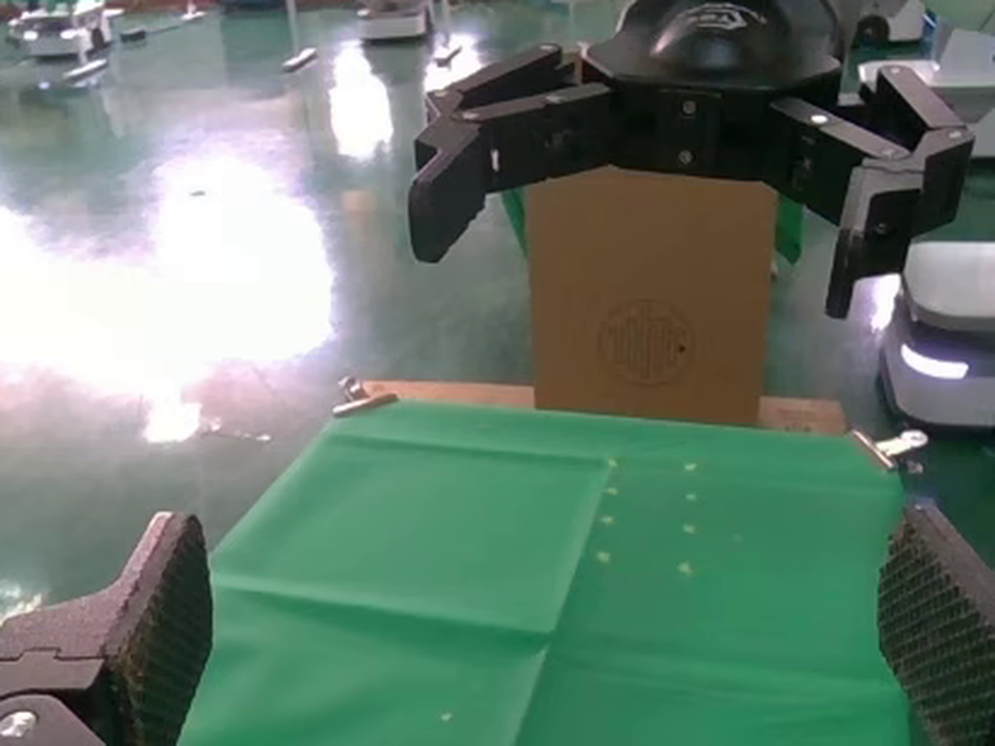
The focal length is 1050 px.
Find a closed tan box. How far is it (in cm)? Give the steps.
Position in the image: (650, 295)
Opposite edges: (530, 286), (768, 304)
Apparent size = sqrt((768 - 530)^2 + (304 - 286)^2) = 239 px
Actual size: about 39.5 cm
Depth = focal length * actual size / apparent size = 1050 * 39.5 / 239 = 173.5 cm
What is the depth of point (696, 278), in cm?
172.5
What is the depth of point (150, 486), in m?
2.40
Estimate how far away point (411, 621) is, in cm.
85.1
